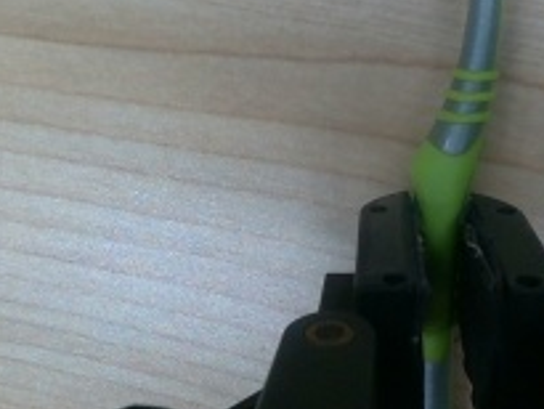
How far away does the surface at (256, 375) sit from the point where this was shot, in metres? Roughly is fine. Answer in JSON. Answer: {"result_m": 0.12}
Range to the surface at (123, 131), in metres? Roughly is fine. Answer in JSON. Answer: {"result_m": 0.12}
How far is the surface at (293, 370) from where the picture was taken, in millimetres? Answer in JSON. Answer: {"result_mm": 65}
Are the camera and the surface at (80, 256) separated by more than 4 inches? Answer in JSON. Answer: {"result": true}
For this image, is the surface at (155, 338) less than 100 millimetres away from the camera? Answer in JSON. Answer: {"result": false}
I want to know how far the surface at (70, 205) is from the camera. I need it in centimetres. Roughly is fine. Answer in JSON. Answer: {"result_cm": 13}
